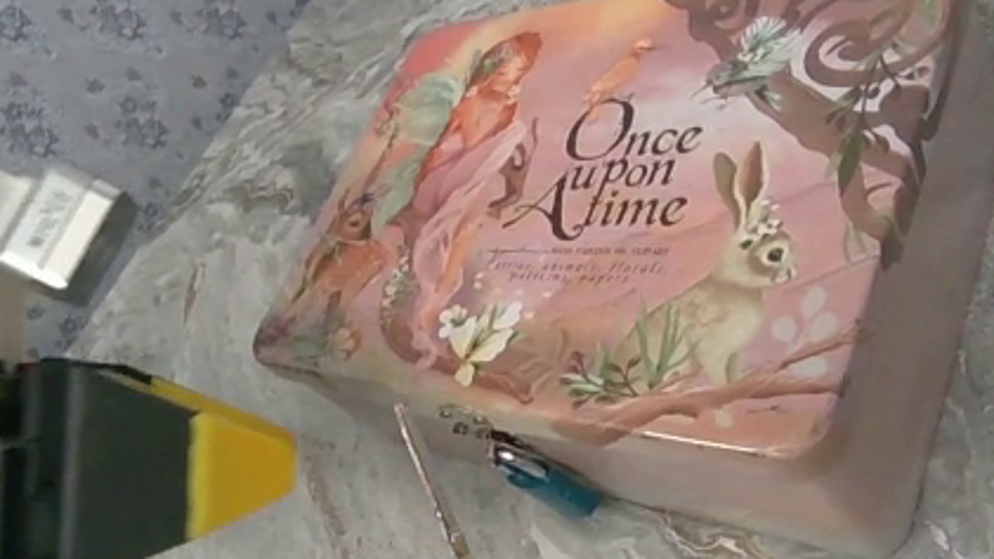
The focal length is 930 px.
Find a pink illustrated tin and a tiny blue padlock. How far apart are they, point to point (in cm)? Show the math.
Pink illustrated tin: at (678, 201), depth ≈ 28.6 cm
Tiny blue padlock: at (551, 477), depth ≈ 32.3 cm
Gap across the image ≈ 9.9 cm
Depth gap = 32.3 − 28.6 = 3.7 cm
Distance = √(gap across the image² + depth gap²) = √(9.9² + 3.7²) = 10.6 cm
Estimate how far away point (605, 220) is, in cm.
30.1
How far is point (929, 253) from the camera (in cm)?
26.2
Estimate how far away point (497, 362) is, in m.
0.30
